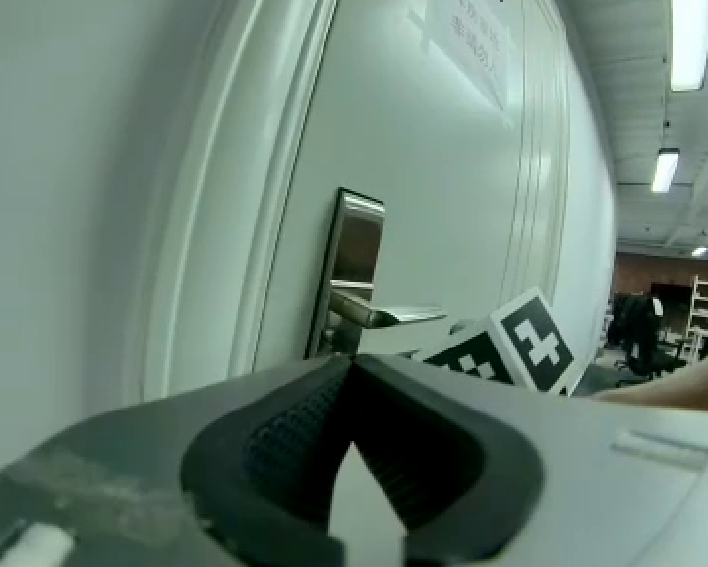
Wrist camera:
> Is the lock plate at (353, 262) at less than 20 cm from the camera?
no
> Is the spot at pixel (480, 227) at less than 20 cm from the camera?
no
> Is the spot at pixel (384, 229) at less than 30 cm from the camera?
no
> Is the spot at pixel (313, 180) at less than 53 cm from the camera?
yes
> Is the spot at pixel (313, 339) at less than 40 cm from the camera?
yes
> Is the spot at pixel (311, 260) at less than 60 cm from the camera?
yes
